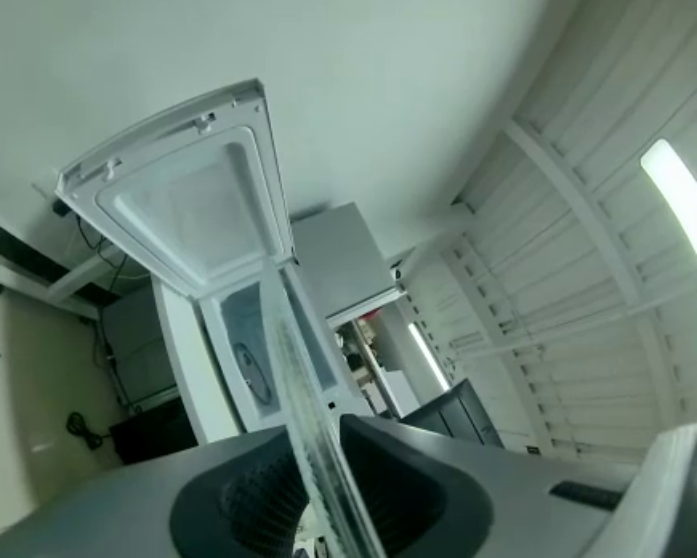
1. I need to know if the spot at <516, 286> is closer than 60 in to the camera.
Nope
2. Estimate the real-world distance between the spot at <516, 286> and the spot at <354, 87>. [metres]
Roughly 2.229 m.
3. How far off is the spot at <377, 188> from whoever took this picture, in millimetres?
The spot at <377, 188> sits about 1488 mm away.
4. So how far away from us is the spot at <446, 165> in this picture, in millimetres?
Somewhere near 1646 mm.
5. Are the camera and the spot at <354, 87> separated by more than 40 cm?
Yep
